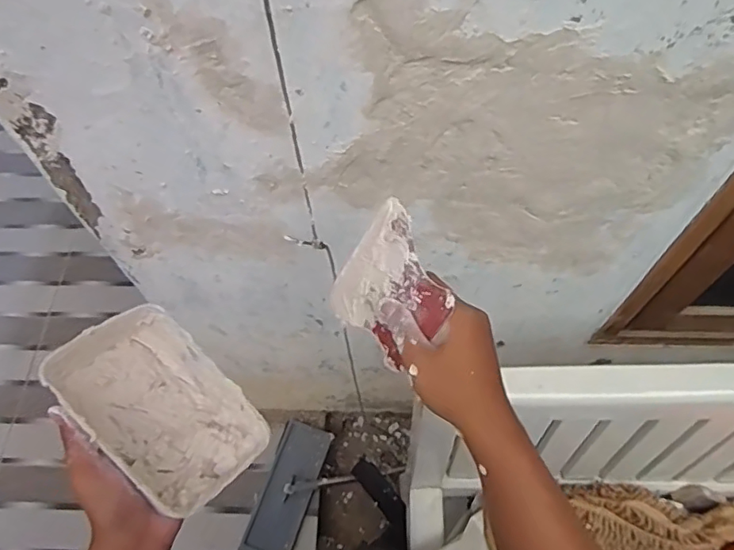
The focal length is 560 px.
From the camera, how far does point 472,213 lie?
2.194 feet

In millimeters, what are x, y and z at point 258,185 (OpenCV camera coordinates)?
(-124, -102, 637)

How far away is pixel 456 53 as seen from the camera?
0.47 metres

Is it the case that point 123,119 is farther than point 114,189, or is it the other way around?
point 114,189

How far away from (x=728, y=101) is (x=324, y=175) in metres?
0.40

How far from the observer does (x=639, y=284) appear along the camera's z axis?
82.5 centimetres

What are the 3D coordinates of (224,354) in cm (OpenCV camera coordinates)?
(-29.3, 16.4, 114.1)

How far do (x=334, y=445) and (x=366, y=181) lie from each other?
1.05 meters

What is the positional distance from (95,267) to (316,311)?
3.866ft

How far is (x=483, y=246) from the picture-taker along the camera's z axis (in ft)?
2.42

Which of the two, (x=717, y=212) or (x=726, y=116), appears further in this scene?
(x=717, y=212)

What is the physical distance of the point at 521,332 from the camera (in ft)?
3.29

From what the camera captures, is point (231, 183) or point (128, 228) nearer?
point (231, 183)

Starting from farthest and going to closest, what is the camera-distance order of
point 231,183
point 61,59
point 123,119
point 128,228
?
1. point 128,228
2. point 231,183
3. point 123,119
4. point 61,59

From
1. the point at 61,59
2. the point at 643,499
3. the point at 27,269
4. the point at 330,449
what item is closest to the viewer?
the point at 61,59

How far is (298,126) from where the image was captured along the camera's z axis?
542 millimetres

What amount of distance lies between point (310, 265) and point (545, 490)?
490 mm

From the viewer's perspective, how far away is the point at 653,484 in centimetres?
91.9

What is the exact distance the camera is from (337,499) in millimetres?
1432

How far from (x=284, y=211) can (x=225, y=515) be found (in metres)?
0.98

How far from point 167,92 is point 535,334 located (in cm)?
75.7

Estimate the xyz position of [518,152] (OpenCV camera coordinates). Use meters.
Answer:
(0.157, -0.127, 0.576)

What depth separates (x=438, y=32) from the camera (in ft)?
1.48
